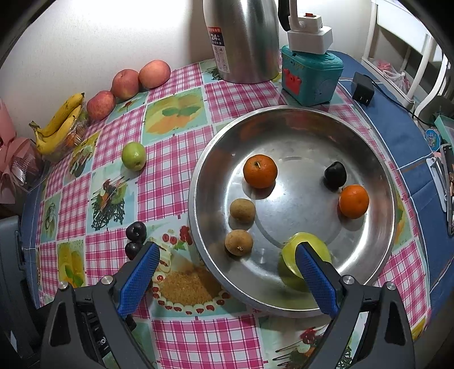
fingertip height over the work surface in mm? 51 mm
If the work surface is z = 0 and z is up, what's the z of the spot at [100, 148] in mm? 0 mm
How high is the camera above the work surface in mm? 183 mm
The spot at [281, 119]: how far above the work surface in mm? 22 mm
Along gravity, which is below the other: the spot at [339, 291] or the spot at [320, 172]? the spot at [320, 172]
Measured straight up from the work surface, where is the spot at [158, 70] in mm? 40 mm
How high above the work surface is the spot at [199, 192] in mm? 28 mm
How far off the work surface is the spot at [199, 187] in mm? 29 mm
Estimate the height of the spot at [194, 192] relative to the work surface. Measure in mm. 32 mm
